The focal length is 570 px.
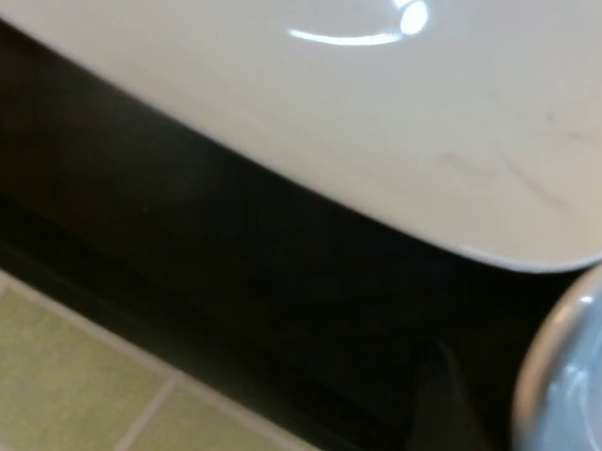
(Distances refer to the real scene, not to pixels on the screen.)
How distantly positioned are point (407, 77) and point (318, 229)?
4.0cm

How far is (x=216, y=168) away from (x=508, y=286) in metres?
0.077

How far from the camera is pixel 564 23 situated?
126 millimetres

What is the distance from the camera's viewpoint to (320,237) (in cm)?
13.4

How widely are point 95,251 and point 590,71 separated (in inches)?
4.69

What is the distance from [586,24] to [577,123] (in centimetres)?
2.2

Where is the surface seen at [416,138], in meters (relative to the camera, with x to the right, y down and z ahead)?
(0.026, -0.020, 0.128)

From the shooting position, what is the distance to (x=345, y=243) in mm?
135

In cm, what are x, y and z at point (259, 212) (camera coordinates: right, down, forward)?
(-0.9, -0.3, 13.1)

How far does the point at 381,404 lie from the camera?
144 millimetres

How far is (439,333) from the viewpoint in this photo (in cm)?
14.2

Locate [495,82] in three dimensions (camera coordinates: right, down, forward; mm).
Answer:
(44, -32, 127)

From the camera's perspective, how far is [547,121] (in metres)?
0.129

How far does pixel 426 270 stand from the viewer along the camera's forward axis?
0.138m

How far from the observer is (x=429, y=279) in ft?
0.454

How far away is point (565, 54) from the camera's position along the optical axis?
127 millimetres

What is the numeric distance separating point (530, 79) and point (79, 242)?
0.352ft

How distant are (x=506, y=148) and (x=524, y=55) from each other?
0.068 feet
